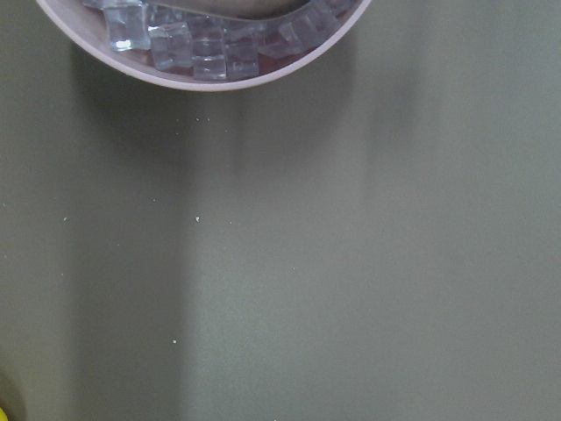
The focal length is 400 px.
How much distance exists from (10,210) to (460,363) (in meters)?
0.376

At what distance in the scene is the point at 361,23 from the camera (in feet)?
0.975

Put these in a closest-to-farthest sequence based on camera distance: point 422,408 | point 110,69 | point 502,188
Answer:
point 110,69 < point 502,188 < point 422,408

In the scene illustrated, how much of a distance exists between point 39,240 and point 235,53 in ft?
0.667

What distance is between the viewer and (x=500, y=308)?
13.01 inches

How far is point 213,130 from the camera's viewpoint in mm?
302

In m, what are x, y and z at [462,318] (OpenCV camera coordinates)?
(0.148, 0.090, 0.330)

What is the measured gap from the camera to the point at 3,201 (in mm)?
301

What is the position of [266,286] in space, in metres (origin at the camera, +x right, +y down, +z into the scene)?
(-0.012, 0.061, 0.319)

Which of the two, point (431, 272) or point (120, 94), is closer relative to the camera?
point (120, 94)

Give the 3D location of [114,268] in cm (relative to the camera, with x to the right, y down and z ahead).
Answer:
(-12.8, 4.6, 31.2)

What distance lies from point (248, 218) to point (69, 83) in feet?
0.533

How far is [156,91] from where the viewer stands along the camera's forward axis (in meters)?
0.296

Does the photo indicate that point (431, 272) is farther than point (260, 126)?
Yes

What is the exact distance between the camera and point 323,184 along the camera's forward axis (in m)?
0.311

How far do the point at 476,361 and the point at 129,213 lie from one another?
30.5 cm

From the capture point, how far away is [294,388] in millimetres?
331

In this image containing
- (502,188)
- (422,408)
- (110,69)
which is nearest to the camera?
(110,69)

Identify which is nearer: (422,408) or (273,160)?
(273,160)

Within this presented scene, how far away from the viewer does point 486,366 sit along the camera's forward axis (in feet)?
1.104

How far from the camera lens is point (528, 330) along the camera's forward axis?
1.096ft

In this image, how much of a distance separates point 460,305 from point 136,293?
0.851 ft

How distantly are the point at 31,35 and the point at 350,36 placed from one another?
0.751 ft
